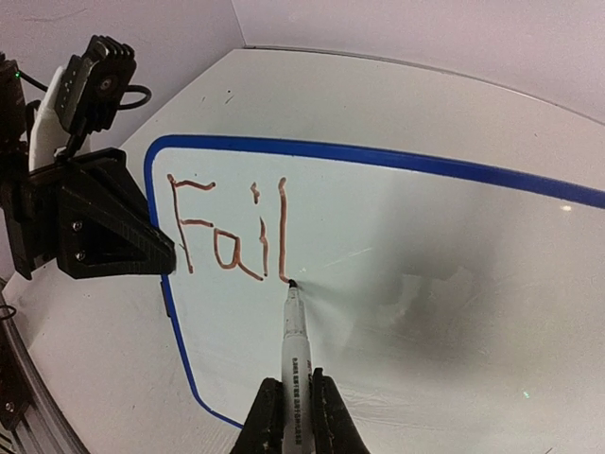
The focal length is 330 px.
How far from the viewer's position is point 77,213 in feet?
0.536

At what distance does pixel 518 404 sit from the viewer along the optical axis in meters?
0.116

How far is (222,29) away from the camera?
65.8 centimetres

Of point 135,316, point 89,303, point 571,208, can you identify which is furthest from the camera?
point 89,303

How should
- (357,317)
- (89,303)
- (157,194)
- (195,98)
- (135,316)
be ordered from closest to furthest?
1. (357,317)
2. (157,194)
3. (135,316)
4. (89,303)
5. (195,98)

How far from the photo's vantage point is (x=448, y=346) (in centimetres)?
12.2

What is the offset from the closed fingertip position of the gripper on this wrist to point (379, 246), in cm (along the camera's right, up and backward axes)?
(2.9, 4.4, -2.6)

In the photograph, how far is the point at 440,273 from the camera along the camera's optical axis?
0.113m

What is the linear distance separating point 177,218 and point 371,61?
19.77 inches

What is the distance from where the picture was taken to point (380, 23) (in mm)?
499

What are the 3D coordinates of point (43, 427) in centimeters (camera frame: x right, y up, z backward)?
(-29.4, -23.2, -24.9)

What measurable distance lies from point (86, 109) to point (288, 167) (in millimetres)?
126

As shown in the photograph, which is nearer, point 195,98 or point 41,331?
point 41,331

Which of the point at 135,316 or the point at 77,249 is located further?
the point at 135,316

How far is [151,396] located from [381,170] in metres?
0.299

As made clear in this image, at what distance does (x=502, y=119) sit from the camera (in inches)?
14.83

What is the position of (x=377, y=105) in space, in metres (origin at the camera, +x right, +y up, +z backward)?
(0.120, 0.178, -0.442)

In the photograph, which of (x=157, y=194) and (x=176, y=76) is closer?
(x=157, y=194)

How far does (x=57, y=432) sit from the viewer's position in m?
0.247

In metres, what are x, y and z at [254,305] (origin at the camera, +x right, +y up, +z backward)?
(-0.020, -0.039, -0.160)

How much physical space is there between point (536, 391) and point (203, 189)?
0.609 ft

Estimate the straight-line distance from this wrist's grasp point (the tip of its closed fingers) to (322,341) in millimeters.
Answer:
57

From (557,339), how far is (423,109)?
1.285 ft

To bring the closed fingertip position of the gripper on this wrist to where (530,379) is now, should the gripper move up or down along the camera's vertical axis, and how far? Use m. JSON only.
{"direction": "down", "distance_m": 0.017}

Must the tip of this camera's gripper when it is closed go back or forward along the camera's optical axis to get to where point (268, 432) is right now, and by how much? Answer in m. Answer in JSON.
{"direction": "back", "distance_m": 0.030}

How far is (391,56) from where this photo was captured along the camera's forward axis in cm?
54.3

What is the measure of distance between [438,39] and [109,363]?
0.674 metres
